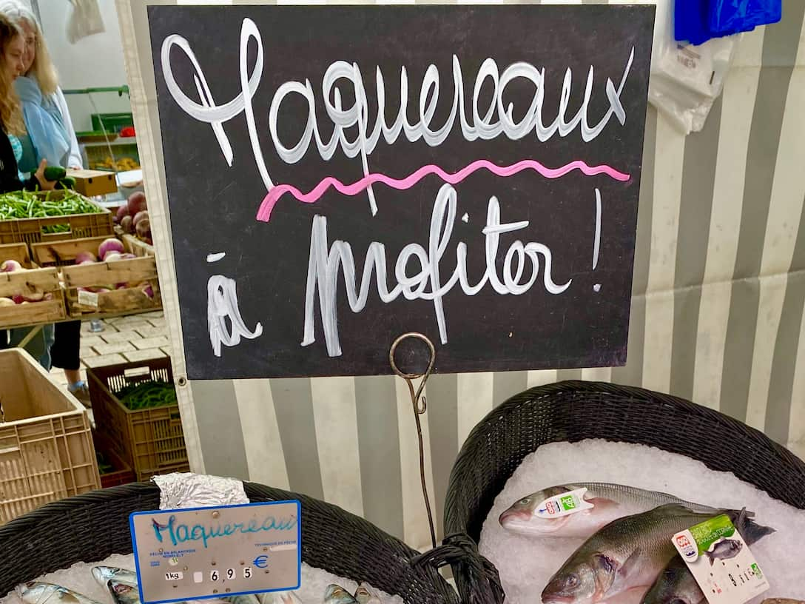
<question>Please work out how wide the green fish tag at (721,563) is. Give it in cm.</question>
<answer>5.9 centimetres.</answer>
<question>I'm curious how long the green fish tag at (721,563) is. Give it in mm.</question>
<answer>87 millimetres.</answer>
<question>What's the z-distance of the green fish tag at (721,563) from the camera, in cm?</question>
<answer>109.8 centimetres.</answer>
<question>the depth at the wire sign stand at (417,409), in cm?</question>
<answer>110.4 centimetres.</answer>
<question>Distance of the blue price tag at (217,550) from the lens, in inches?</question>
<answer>39.7 inches.</answer>
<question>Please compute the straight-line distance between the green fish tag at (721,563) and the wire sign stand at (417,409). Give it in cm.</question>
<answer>32.0 centimetres.</answer>
